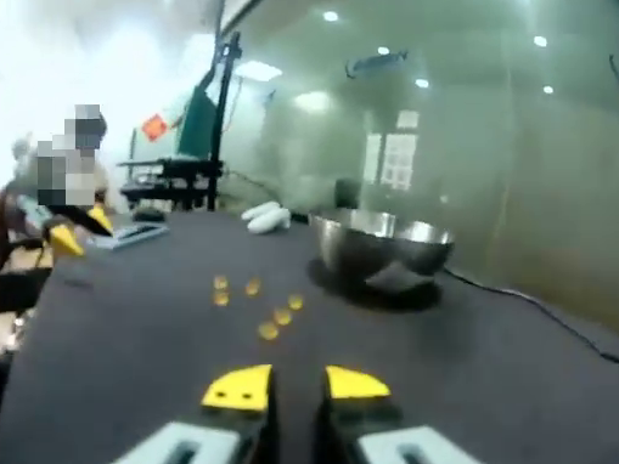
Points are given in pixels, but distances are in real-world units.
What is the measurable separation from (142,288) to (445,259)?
359 mm

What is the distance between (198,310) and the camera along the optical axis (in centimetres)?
22.7

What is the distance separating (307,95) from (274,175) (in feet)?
1.312

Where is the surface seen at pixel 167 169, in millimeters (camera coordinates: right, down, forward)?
(-505, -233, 795)

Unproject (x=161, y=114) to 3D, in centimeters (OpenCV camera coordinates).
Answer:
(-231.8, -191.8, 325.3)

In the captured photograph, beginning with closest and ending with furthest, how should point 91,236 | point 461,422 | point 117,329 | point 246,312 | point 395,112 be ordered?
point 461,422
point 117,329
point 246,312
point 91,236
point 395,112

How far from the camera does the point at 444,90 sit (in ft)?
1.603

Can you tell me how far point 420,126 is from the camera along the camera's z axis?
0.565 metres

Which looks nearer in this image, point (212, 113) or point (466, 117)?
point (466, 117)

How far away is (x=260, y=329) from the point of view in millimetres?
213

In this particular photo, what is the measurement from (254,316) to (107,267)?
23.4 centimetres

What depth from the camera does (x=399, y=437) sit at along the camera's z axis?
51 millimetres

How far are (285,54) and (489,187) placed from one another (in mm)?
1070

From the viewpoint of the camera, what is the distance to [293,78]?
971mm

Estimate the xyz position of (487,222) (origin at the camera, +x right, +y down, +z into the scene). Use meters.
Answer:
(0.378, -0.026, 0.448)

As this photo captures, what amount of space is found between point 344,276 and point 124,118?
4.336m

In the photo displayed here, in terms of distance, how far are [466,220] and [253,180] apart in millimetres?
1082

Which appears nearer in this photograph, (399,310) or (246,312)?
(246,312)

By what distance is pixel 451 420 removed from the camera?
0.118 m

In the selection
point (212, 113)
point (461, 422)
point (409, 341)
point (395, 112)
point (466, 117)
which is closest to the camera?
point (461, 422)

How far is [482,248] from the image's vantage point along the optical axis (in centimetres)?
45.9

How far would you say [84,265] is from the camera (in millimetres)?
259

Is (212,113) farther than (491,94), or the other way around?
(212,113)
